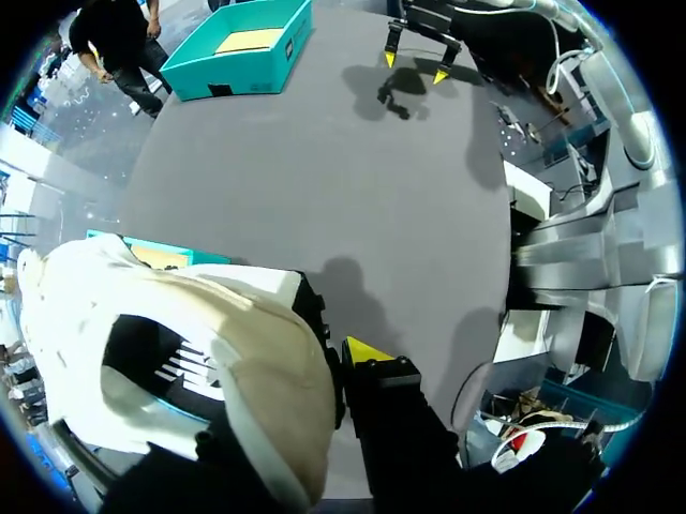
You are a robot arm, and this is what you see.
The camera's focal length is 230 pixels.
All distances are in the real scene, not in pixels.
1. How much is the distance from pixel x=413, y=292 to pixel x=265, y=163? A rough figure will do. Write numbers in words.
Thirty-eight centimetres.
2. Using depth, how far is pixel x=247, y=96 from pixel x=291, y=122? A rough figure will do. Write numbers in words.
Fifteen centimetres.
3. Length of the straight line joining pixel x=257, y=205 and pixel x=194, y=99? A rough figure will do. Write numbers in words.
Forty centimetres.
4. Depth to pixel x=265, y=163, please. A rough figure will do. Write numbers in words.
Forty-one centimetres.
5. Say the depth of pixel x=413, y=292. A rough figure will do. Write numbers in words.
Forty-one centimetres.
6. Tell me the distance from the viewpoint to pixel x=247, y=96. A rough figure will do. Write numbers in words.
Forty-two centimetres.
